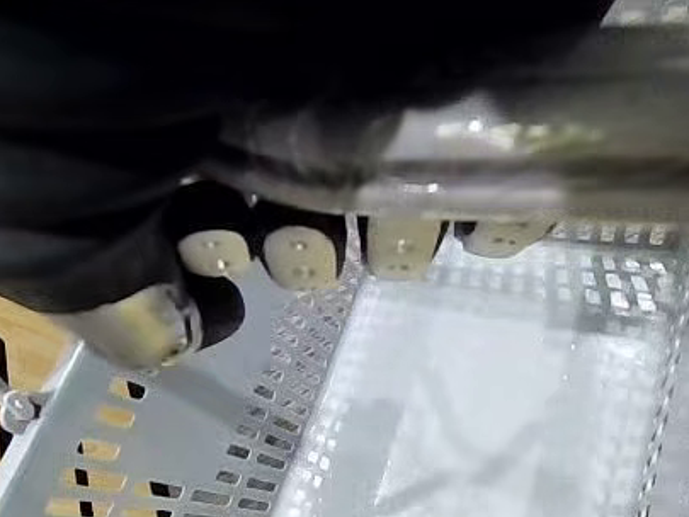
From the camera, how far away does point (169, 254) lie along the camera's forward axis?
0.267ft

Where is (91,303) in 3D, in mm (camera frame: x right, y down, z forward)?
(-38, 7, 74)

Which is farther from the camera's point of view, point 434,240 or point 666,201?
point 434,240

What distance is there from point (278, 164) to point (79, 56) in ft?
0.081

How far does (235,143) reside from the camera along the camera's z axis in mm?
67

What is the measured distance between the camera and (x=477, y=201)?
0.060m

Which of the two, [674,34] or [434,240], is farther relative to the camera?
[434,240]

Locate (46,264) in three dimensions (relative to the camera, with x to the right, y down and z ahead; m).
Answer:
(-0.039, 0.001, 0.065)

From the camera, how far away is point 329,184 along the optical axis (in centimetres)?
6.5

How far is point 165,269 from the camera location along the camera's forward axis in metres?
0.081

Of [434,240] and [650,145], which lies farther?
[434,240]

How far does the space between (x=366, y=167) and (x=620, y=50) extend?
0.027 metres

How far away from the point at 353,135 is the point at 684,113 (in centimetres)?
3.2

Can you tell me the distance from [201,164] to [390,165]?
26 millimetres

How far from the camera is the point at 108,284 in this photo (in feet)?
0.237

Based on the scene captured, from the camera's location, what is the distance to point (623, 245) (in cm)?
40.6

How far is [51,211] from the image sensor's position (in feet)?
0.197

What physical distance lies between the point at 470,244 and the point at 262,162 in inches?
1.64

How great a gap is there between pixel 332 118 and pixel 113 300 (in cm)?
4.2

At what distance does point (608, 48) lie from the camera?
55 millimetres

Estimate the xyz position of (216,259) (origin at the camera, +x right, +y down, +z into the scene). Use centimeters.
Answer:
(-2.2, 0.0, 8.6)
